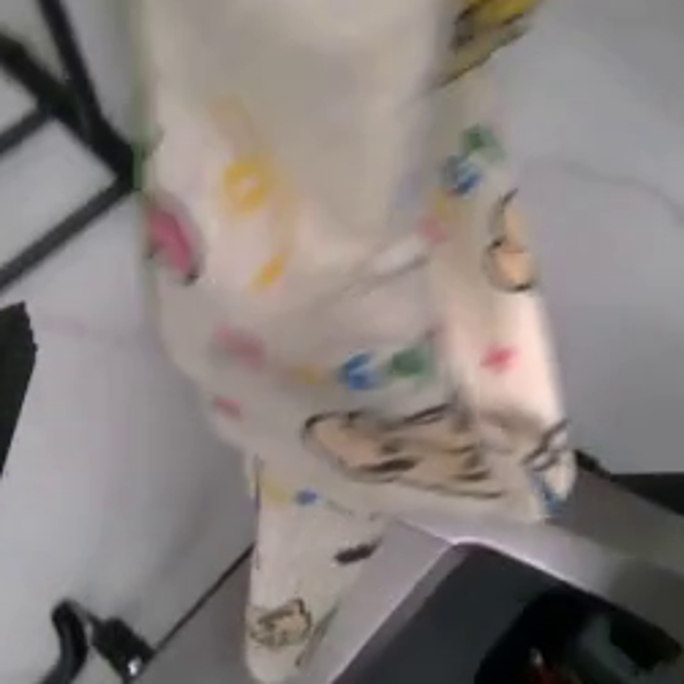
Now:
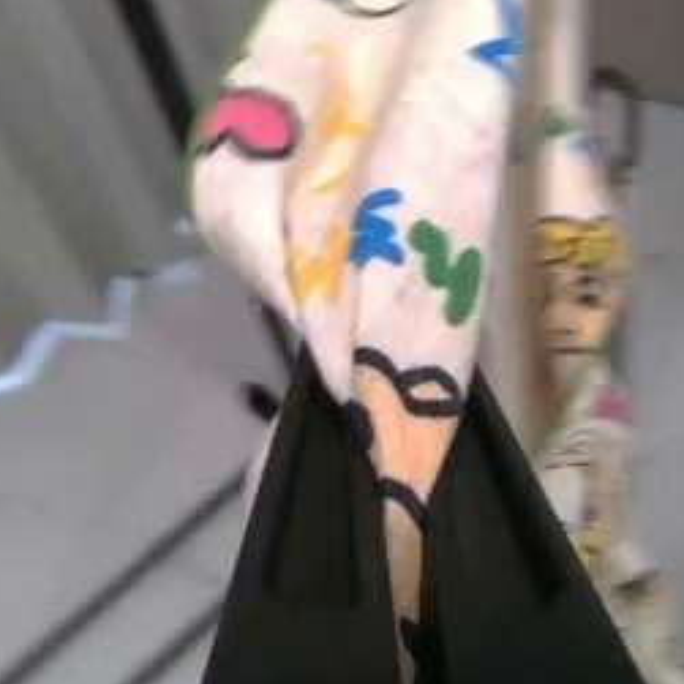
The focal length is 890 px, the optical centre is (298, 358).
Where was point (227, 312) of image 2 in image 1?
out of view
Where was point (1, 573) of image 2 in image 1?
out of view
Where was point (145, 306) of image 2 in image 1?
out of view
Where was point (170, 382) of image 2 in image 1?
out of view
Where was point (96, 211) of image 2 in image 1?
out of view
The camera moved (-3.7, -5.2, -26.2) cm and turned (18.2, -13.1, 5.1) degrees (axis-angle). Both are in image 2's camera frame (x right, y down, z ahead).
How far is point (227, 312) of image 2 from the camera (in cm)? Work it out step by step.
Same point in image 1: out of view, so can't triangulate
Estimated depth ≈ 158.2 cm
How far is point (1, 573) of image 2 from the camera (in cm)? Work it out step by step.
Same point in image 1: out of view, so can't triangulate
Estimated depth ≈ 132.9 cm
